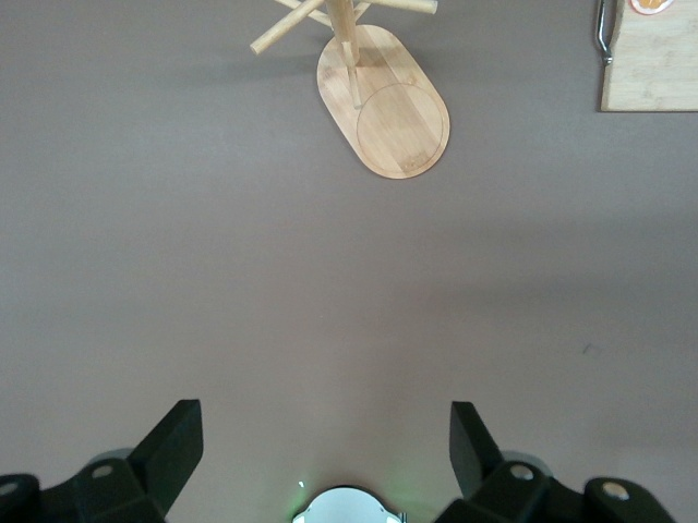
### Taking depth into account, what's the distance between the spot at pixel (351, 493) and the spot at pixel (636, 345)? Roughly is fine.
About 52 cm.

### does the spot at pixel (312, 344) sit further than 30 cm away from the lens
Yes.

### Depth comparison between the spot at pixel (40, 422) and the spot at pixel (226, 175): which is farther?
The spot at pixel (40, 422).

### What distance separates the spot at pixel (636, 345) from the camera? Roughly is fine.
About 65 cm.

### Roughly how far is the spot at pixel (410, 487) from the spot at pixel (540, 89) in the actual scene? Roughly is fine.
About 66 cm.

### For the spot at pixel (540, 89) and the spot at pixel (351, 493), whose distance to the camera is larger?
The spot at pixel (351, 493).

